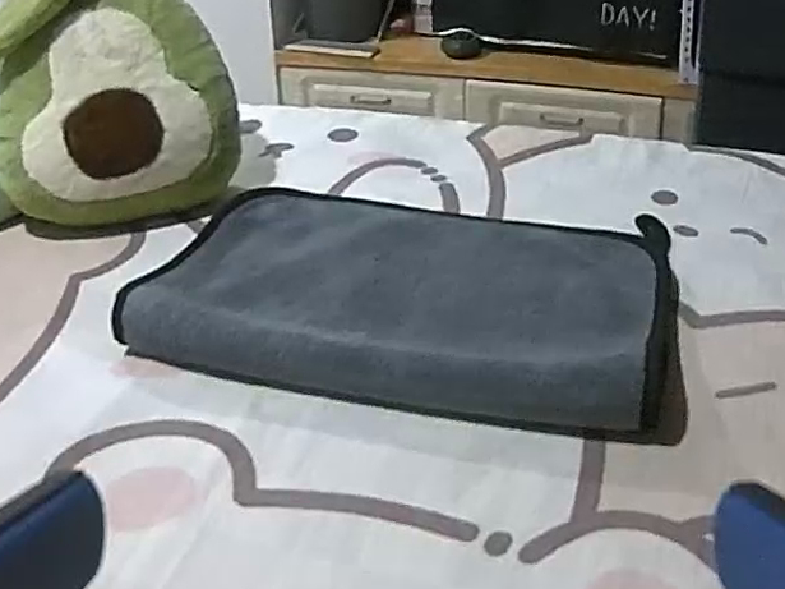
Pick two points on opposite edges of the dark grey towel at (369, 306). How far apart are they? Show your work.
Actual size ≈ 31.0 cm
Endpoints: (126, 287), (673, 330)
Size in the image = √((673 − 126)² + (330 − 287)²) = 549 px
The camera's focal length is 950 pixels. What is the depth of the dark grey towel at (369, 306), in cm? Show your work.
Depth = focal length × actual size ÷ size in the image = 950 × 31.0 ÷ 549 = 53.6 cm
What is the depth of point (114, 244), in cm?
63.8
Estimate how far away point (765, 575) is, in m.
0.117
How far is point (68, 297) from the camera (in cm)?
58.6
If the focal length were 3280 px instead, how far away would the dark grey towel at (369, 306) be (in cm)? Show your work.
Depth = focal length × actual size ÷ size in the image = 3280 × 31.0 ÷ 549 = 185.2 cm
